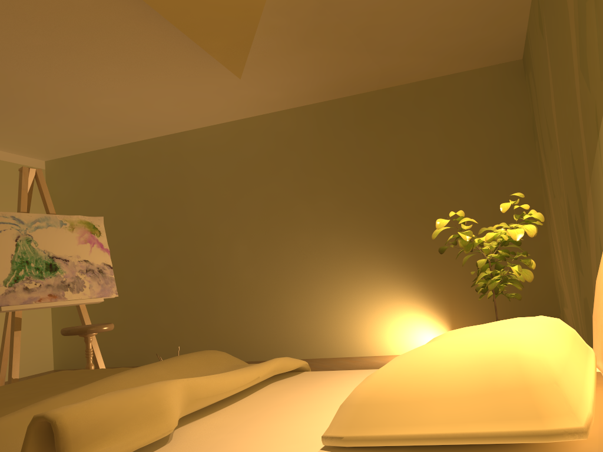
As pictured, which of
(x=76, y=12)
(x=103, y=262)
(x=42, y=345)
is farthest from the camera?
(x=42, y=345)

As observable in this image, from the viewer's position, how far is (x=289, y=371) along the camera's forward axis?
1.97 meters

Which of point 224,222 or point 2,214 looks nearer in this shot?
point 2,214

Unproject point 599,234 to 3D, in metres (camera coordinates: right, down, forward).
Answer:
(1.32, 0.04, 2.32)

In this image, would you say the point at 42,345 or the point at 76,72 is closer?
the point at 76,72

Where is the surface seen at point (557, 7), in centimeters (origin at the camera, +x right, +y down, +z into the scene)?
(126, -107, 257)

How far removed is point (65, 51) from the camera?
3.51 m

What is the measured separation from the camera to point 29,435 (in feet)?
3.14

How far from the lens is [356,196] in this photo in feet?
15.8

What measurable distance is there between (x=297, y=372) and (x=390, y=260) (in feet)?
9.39

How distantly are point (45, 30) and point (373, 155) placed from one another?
278 centimetres

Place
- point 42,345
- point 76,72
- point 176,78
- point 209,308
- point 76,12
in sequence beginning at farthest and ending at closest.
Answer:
point 42,345 > point 209,308 > point 176,78 > point 76,72 > point 76,12

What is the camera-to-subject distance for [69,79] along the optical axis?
3.96 metres

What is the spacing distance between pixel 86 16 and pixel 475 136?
3134mm

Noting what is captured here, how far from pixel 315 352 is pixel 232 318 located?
899 millimetres

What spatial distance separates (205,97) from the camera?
4600 millimetres

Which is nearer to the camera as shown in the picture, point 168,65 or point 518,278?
point 518,278

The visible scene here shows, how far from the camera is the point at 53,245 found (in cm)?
410

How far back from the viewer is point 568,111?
2.65 meters

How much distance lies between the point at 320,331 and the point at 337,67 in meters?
2.34

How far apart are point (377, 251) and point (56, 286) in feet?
8.75

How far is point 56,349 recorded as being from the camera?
5.87 meters

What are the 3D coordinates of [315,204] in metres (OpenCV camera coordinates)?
(0.13, -0.20, 4.94)
